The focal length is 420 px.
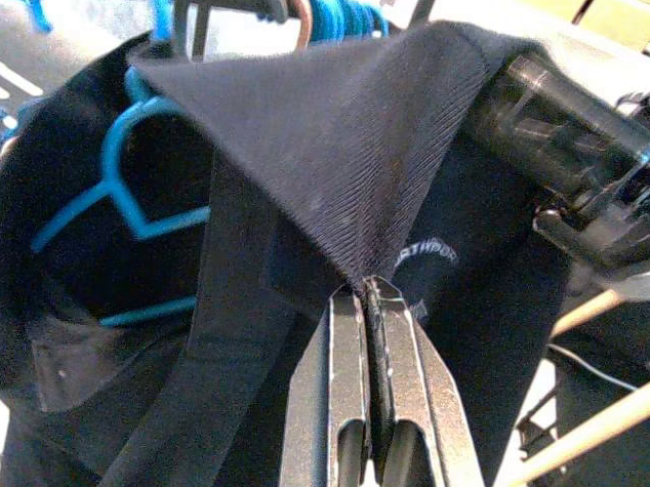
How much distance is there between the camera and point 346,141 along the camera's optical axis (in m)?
0.103

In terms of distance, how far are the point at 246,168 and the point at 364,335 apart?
4.5 centimetres

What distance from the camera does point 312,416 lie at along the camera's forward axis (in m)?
0.067

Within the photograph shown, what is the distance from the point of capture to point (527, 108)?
5.03 inches

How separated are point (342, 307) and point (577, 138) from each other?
0.102m

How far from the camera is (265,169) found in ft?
0.312

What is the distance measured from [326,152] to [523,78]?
71mm

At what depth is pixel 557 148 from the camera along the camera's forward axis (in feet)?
0.427

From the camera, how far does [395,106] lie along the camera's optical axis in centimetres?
11.1

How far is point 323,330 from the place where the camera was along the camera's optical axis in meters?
0.081

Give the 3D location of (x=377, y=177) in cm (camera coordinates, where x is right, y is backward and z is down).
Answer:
(1.3, -10.6, -1.7)

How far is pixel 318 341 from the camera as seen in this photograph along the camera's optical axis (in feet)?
0.263

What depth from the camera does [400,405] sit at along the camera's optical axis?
66 millimetres

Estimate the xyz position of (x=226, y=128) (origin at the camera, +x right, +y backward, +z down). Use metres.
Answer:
(-0.024, -0.099, -0.027)

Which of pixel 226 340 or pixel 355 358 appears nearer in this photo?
pixel 355 358

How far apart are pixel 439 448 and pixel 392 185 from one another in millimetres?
66

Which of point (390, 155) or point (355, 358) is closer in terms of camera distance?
point (355, 358)

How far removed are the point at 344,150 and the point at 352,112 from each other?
0.038 feet

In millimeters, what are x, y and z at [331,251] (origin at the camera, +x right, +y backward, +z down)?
(2, -93, 2)

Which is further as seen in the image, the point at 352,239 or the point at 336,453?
the point at 352,239

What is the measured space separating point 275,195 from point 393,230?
34 mm

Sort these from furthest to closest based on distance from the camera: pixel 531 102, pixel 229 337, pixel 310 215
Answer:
pixel 229 337 → pixel 531 102 → pixel 310 215

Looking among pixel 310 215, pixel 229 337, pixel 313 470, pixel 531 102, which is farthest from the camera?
pixel 229 337
